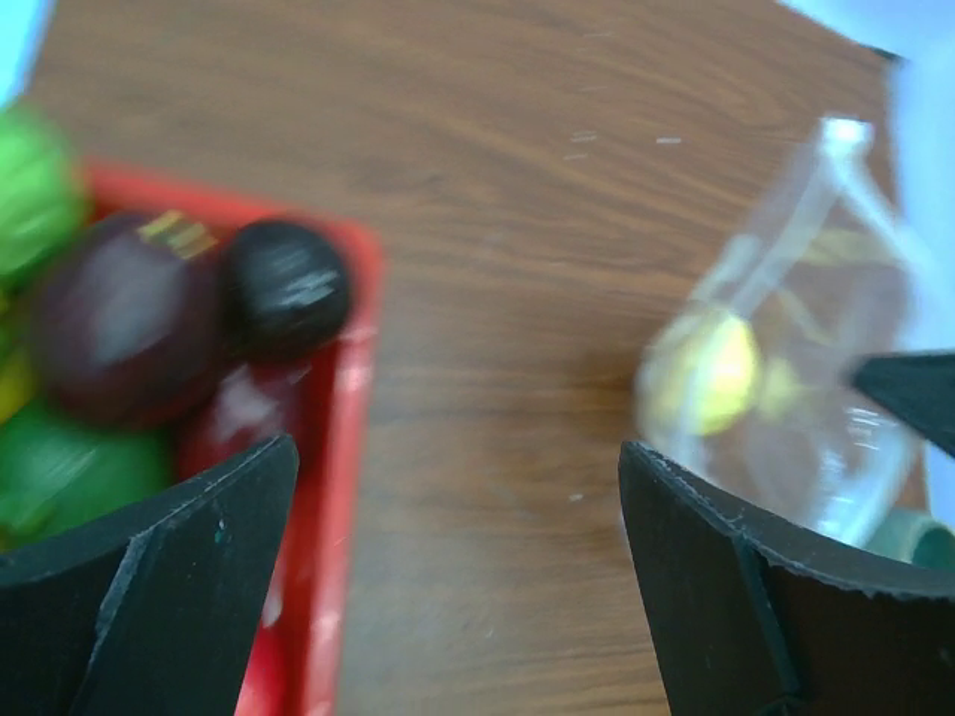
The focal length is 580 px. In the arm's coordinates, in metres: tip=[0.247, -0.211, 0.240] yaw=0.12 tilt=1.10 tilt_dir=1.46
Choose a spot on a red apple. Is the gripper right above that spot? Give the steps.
Red apple: at (263, 685)
Spot straight below the gripper: (339, 472)
Gap right in the image ≈ -0.028 m
Gap up in the image ≈ -0.095 m
Image right, in the arm's axes = (cos(yaw), sin(yaw)) = (cos(0.12), sin(0.12)) = (0.993, 0.120)
Image up, in the arm's axes = (-sin(yaw), cos(yaw)) = (-0.120, 0.993)
Move = gap right × image right + gap up × image up = -0.028 × (0.993, 0.120) + (-0.095) × (-0.120, 0.993) = (-0.016, -0.098) m
New position = tip + move = (0.247, -0.211) + (-0.016, -0.098) = (0.231, -0.309) m
Length of the move = √((-0.016)² + (-0.098)²) = 0.099 m
Lined up (within 0.02 m)? 0.099 ≥ 0.02, so no
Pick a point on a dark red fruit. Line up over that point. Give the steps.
Dark red fruit: at (124, 339)
Spot straight below the gripper: (339, 472)
Gap right in the image ≈ -0.089 m
Gap up in the image ≈ 0.043 m
Image right, in the arm's axes = (cos(yaw), sin(yaw)) = (cos(0.12), sin(0.12)) = (0.993, 0.120)
Image up, in the arm's axes = (-sin(yaw), cos(yaw)) = (-0.120, 0.993)
Move = gap right × image right + gap up × image up = -0.089 × (0.993, 0.120) + 0.043 × (-0.120, 0.993) = (-0.094, 0.032) m
New position = tip + move = (0.247, -0.211) + (-0.094, 0.032) = (0.153, -0.179) m
Length of the move = √((-0.094)² + 0.032²) = 0.099 m
Lined up before the move (within 0.02 m)? 0.099 ≥ 0.02, so no
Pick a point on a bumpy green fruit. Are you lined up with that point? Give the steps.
Bumpy green fruit: at (45, 208)
Spot straight below the gripper: (339, 472)
Gap right in the image ≈ -0.120 m
Gap up in the image ≈ 0.092 m
Image right, in the arm's axes = (cos(yaw), sin(yaw)) = (cos(0.12), sin(0.12)) = (0.993, 0.120)
Image up, in the arm's axes = (-sin(yaw), cos(yaw)) = (-0.120, 0.993)
Move = gap right × image right + gap up × image up = -0.120 × (0.993, 0.120) + 0.092 × (-0.120, 0.993) = (-0.130, 0.077) m
New position = tip + move = (0.247, -0.211) + (-0.130, 0.077) = (0.117, -0.134) m
Length of the move = √((-0.130)² + 0.077²) = 0.151 m
Lined up (within 0.02 m)? 0.151 ≥ 0.02, so no
